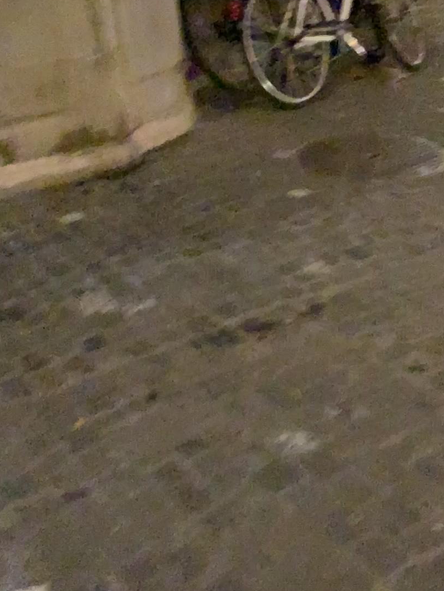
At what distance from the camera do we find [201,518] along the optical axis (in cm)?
188

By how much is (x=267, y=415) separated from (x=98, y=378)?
511 mm

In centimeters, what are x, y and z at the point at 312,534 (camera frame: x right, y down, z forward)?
(19, 50, 180)

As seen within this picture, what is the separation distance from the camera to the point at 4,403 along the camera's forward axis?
2.37 m

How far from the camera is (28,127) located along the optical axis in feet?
12.2

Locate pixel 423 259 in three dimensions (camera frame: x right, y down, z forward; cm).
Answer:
(71, -13, 303)

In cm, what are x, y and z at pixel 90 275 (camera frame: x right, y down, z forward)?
(-45, -7, 300)

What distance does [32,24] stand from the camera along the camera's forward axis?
360cm

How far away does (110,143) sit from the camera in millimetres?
3943

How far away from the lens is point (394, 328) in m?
2.59

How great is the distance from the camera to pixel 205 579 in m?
1.71

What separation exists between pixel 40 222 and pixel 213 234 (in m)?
0.68

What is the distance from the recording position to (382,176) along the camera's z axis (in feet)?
12.5

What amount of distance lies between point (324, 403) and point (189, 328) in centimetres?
57

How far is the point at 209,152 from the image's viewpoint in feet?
13.4
